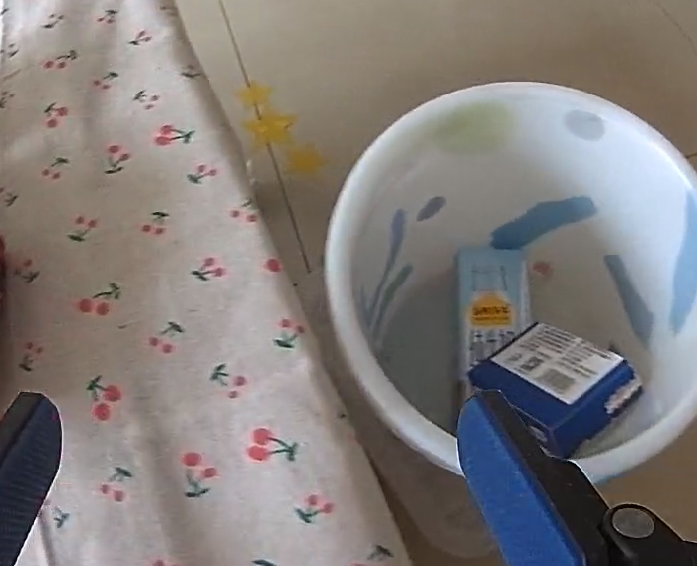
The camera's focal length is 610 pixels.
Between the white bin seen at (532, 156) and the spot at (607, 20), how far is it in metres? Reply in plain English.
Approximately 0.549 meters.
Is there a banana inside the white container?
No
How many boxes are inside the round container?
Two
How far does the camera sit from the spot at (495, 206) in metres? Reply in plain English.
Approximately 0.371 meters.
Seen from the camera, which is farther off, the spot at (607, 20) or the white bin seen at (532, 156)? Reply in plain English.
The spot at (607, 20), by depth.
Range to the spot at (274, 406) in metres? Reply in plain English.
Close to 0.224 meters.
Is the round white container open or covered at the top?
Open
